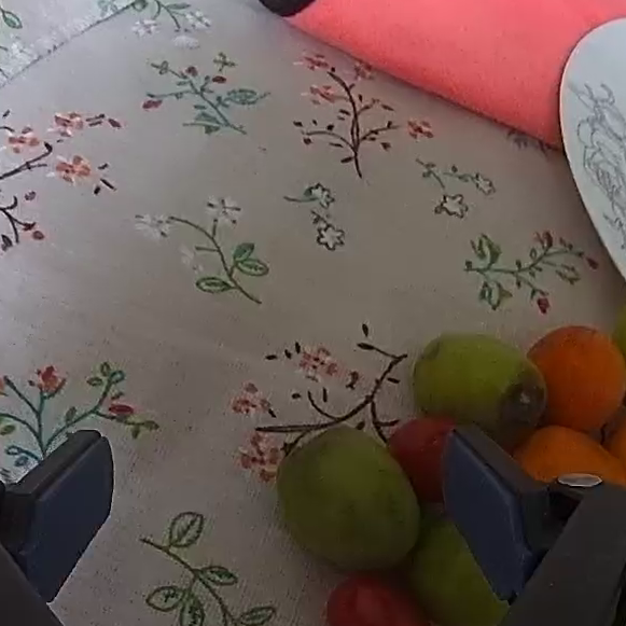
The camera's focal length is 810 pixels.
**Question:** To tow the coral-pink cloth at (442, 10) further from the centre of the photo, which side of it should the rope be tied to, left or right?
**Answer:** right

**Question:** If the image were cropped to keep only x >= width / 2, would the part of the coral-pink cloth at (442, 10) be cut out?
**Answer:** no

